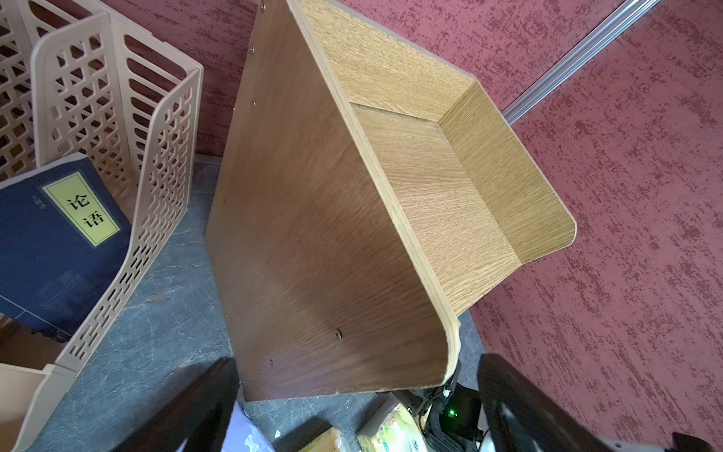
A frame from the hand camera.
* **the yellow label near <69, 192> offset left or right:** Left 29.9cm
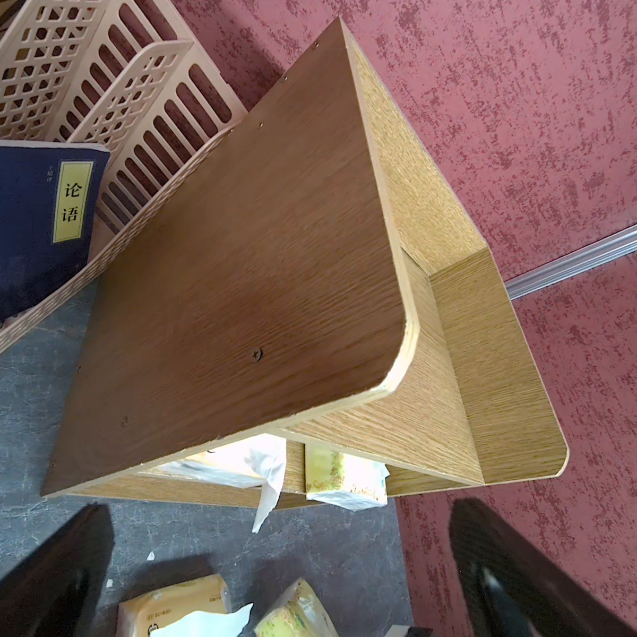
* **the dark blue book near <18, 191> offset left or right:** Left 23.1cm
